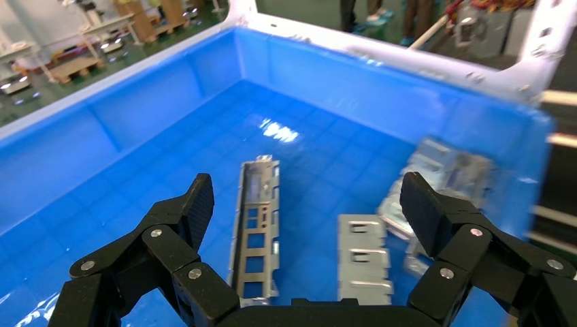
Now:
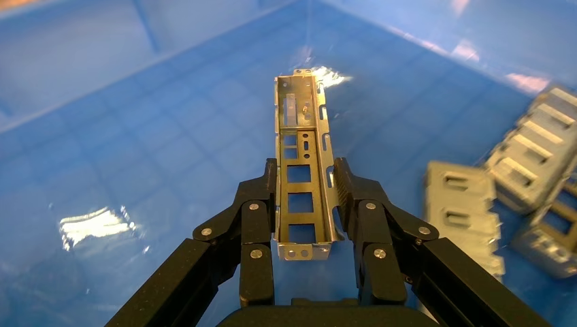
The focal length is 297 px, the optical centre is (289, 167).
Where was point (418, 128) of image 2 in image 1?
[335, 185]
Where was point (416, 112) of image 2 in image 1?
[333, 171]
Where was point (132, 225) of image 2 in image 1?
hidden
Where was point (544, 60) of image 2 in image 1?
[416, 120]
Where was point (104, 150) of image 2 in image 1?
[83, 246]
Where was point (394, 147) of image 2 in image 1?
[318, 204]
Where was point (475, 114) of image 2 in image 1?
[376, 166]
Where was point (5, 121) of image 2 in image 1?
out of view
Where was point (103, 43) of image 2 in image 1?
[72, 153]
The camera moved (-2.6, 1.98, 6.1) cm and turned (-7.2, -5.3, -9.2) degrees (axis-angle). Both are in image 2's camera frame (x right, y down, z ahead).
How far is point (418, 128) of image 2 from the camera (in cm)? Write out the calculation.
In image 1: (335, 185)
Lens distortion: small
With the camera's turn undone = (335, 185) rotated by (7.2, 5.3, 9.2) degrees = (363, 157)
Parallax in x = 363 - 418 = -55 px
Pixels from centre = 363 - 289 = 74 px
Depth = (focal length * move right - pixels from centre * move ahead) / parallax = (297 * (-2.6) - 74 * 6.1) / (-55) = (-772.2 - 451.4) / (-55) = -1223.6 / (-55) = 22.2 cm
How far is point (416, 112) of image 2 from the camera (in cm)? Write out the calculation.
In image 1: (333, 171)
Lens distortion: small
With the camera's turn undone = (333, 171) rotated by (7.2, 5.3, 9.2) degrees = (364, 143)
Parallax in x = 364 - 416 = -52 px
Pixels from centre = 364 - 289 = 75 px
Depth = (focal length * move right - pixels from centre * move ahead) / parallax = (297 * (-2.6) - 75 * 6.1) / (-52) = (-772.2 - 457.5) / (-52) = -1229.7 / (-52) = 23.6 cm
